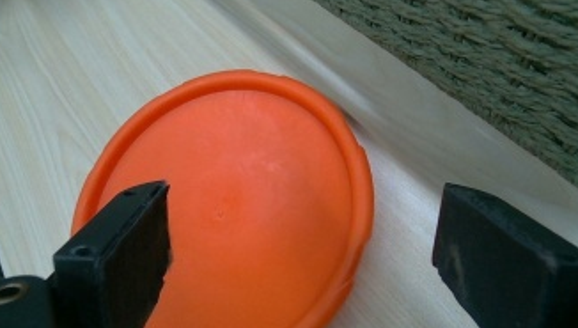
Is the spot at pixel (357, 2) further away from the camera than the basket wall at pixel (509, 61)?
=> Yes.
Please tell me the depth of the orange disc at pixel (234, 220) as seen from the camera.
=> ~18.4 centimetres.
Which of the spot at pixel (25, 242) or the spot at pixel (174, 312) is the shorter distance from the camera?
=> The spot at pixel (174, 312).
What's the distance to the spot at pixel (254, 46) from the camera position?
=> ~23.6 centimetres.
